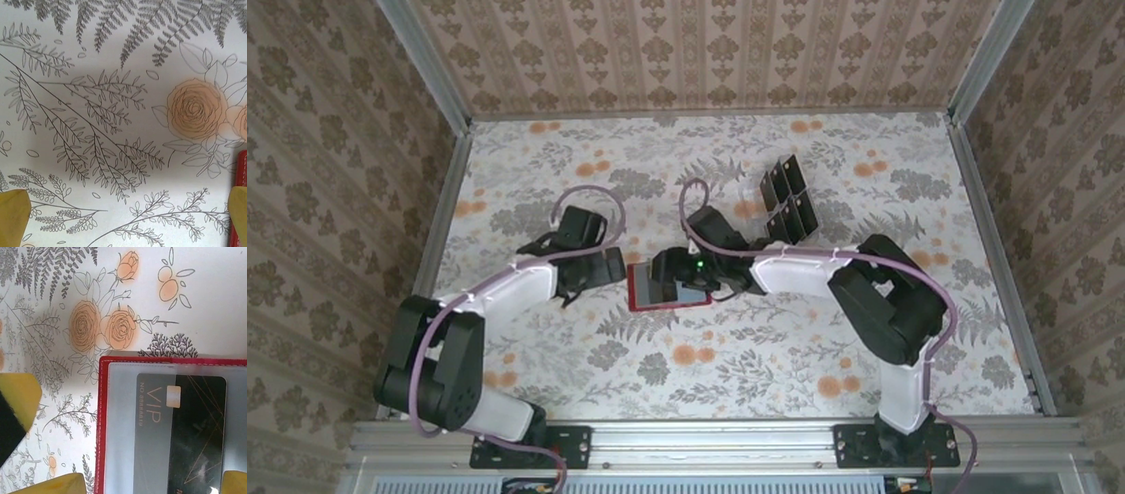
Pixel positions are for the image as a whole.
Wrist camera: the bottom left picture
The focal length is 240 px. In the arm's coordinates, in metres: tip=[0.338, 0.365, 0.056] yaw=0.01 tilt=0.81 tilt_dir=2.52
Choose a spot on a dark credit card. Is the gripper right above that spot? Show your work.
Dark credit card: at (188, 454)
Where the gripper would land: (195, 463)
Gap right in the picture ≈ -0.003 m
Gap up in the picture ≈ 0.004 m
Picture right, in the arm's axes = (cos(yaw), sin(yaw)) = (cos(0.01), sin(0.01)) = (1.000, 0.010)
Picture up, in the arm's axes = (-sin(yaw), cos(yaw)) = (-0.010, 1.000)
Move = gap right × picture right + gap up × picture up = -0.003 × (1.000, 0.010) + 0.004 × (-0.010, 1.000) = (-0.003, 0.004) m
New position = tip + move = (0.338, 0.365) + (-0.003, 0.004) = (0.335, 0.369) m
Length of the move = √((-0.003)² + 0.004²) = 0.005 m
Lined up (within 0.02 m)? 0.005 < 0.02, so yes
